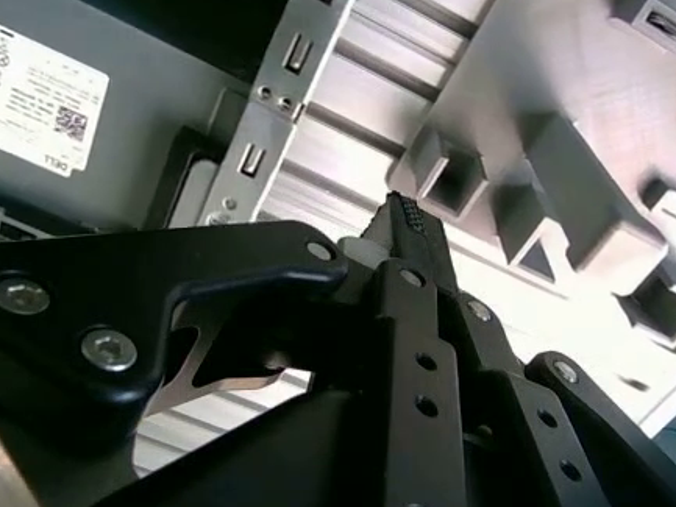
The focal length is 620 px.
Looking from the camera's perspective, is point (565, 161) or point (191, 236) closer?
point (191, 236)

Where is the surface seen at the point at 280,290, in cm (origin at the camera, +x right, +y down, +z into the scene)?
(-1.0, 0.7, 10.8)

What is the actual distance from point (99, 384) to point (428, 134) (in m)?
0.313

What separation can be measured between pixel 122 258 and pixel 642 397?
46.3 cm

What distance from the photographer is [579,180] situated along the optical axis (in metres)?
0.285

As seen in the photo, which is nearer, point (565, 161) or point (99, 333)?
point (99, 333)

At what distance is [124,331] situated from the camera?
0.080m

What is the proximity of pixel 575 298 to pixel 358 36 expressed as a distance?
8.88 inches

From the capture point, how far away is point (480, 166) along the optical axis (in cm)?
34.4

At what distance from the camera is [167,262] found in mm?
96

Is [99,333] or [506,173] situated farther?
[506,173]

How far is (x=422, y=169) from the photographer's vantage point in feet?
1.150

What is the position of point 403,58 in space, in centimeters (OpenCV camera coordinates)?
(3.7, -10.9, 34.8)

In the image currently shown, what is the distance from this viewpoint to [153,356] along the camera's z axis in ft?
0.257

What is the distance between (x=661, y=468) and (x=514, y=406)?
2.9cm

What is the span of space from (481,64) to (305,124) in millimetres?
106

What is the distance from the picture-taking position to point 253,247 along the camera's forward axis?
4.31 inches

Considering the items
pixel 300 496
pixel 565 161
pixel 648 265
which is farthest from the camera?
pixel 565 161

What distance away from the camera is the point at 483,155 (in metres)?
0.365

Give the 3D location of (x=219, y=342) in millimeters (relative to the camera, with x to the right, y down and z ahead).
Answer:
(-20, 15, 108)

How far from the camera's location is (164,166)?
21.9 cm

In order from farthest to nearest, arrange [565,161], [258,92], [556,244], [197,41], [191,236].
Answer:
1. [556,244]
2. [565,161]
3. [197,41]
4. [258,92]
5. [191,236]

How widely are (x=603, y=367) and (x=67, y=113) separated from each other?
392mm
